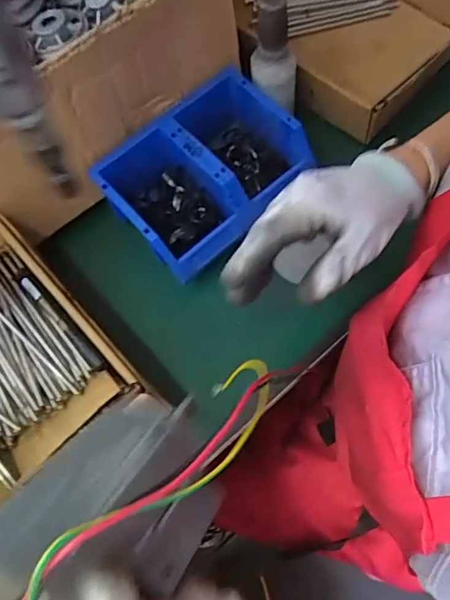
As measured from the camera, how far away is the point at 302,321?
540 mm

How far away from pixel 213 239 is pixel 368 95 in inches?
11.25

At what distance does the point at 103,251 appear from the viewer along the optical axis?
0.601 m

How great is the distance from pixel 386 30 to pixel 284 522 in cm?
68.9

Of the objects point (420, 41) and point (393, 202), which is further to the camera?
point (420, 41)

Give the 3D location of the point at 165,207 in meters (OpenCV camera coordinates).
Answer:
(-0.068, -0.107, 0.603)

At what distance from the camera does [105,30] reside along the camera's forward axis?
1.590 feet

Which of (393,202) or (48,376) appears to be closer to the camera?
(393,202)

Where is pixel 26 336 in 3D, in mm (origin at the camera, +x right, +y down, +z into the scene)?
(-192, 40, 483)

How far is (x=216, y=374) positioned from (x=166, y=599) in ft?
1.038

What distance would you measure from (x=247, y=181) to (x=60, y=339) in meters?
0.291

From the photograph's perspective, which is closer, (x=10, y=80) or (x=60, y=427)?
(x=10, y=80)

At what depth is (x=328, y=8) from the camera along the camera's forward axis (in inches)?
28.00

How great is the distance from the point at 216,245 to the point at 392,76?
0.340 meters

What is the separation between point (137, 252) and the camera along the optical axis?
0.612 meters

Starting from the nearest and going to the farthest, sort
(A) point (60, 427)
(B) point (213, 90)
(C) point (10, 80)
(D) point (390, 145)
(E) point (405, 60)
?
(C) point (10, 80)
(D) point (390, 145)
(A) point (60, 427)
(B) point (213, 90)
(E) point (405, 60)

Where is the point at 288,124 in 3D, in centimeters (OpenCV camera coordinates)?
(7.4, -19.0, 55.3)

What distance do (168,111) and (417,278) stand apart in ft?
1.228

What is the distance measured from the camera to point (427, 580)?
232 mm

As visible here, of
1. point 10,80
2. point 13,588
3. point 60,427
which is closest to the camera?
point 13,588

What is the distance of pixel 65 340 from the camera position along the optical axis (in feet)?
1.558

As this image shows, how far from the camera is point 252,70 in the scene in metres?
0.560

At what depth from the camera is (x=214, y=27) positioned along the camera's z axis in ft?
1.849
